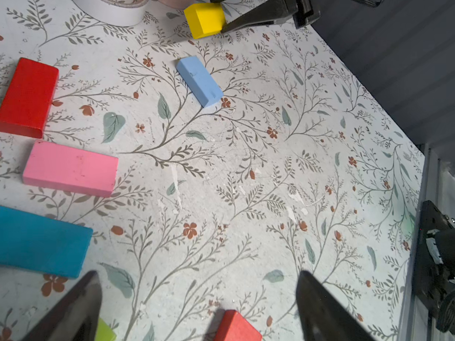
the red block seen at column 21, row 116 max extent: 6.1 cm
